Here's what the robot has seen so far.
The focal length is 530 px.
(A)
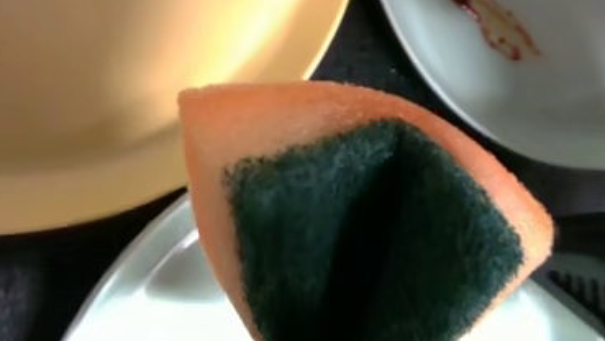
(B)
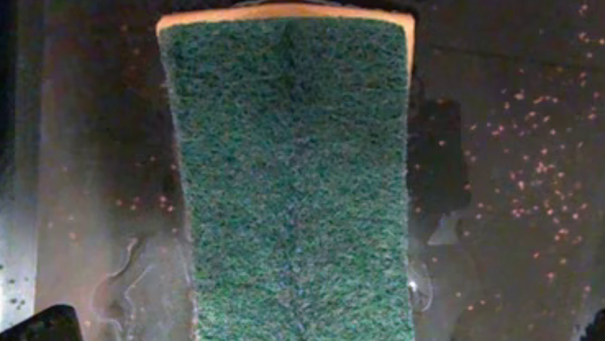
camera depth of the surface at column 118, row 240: 5.7 in
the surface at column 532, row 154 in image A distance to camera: 6.9 in
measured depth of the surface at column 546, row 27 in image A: 7.4 in
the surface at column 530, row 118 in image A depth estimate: 7.3 in
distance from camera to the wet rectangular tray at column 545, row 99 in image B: 5.2 in
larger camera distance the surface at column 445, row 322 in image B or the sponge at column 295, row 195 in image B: the surface at column 445, row 322 in image B
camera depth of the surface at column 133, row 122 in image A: 5.8 in
